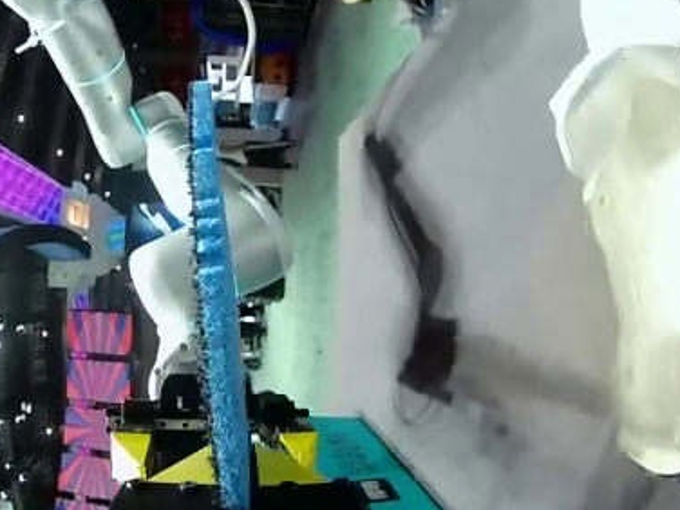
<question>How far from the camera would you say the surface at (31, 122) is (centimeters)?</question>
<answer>436.0 cm</answer>
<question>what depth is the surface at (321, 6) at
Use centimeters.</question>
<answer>389.3 cm</answer>
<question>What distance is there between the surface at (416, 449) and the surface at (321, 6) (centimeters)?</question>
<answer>471.9 cm</answer>
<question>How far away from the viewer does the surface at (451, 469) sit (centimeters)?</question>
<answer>37.9 cm</answer>
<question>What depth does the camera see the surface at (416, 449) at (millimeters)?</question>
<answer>459 mm</answer>
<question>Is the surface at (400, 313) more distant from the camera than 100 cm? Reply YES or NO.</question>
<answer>NO</answer>
